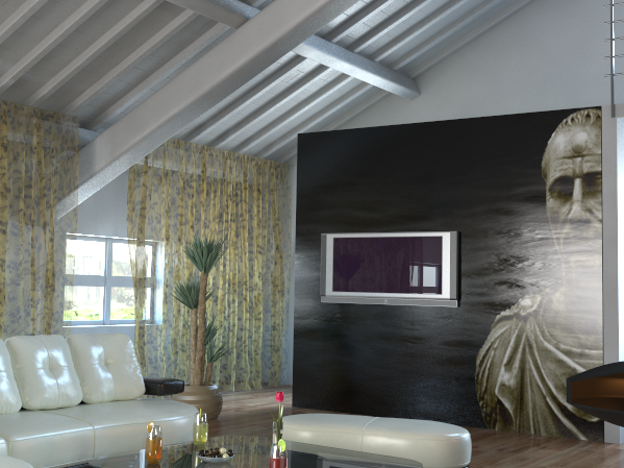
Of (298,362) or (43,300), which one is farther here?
(43,300)

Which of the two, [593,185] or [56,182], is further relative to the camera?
[56,182]

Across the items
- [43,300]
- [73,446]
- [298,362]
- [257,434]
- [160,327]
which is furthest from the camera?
[160,327]

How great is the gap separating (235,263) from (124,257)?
12.5 metres

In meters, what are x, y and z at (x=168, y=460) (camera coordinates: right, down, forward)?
(-0.66, 1.04, 4.24)

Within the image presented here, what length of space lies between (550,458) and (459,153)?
2.73 meters

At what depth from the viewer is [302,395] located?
8713 mm

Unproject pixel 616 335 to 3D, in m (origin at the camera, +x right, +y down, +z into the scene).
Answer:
(2.32, 0.77, 7.28)

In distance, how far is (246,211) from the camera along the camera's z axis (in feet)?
75.1

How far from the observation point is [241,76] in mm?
7502

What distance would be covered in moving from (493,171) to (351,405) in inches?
96.3

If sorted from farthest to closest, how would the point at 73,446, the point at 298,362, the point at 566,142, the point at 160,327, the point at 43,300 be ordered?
the point at 160,327, the point at 43,300, the point at 298,362, the point at 566,142, the point at 73,446

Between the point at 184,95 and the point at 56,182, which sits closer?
the point at 184,95

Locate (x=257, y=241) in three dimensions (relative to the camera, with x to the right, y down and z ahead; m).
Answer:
(-1.36, 0.18, 23.13)

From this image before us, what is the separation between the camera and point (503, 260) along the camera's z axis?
25.5 feet

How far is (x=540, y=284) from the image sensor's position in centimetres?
761

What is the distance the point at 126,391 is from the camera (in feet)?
18.5

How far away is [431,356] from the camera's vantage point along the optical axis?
8.06m

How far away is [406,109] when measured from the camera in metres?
10.2

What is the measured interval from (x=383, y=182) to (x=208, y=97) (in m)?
1.82

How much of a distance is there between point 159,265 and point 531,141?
828 centimetres

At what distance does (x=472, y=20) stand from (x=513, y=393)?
3935 mm

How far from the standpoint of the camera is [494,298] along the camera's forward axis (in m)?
7.80
